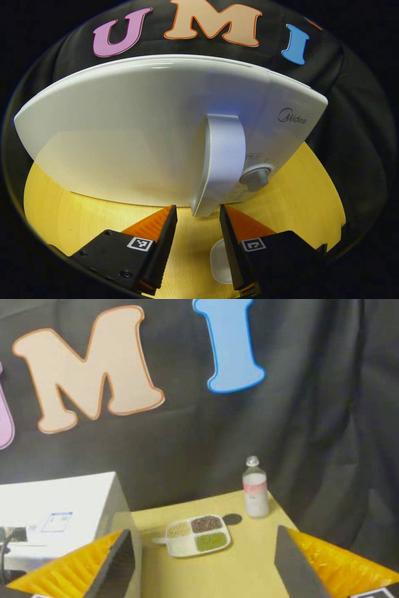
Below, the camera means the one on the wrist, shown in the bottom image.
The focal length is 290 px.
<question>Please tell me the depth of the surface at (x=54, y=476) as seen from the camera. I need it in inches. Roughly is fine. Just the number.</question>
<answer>31</answer>
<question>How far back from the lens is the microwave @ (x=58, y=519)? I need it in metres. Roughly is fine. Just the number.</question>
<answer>0.44</answer>
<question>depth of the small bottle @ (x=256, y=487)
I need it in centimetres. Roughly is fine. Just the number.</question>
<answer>68</answer>
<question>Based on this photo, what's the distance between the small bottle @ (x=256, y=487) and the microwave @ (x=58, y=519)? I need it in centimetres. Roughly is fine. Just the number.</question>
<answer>45</answer>
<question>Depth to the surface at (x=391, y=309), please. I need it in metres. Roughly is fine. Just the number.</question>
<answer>0.56</answer>
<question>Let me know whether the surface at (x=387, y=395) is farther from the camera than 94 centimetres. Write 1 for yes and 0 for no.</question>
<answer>0</answer>
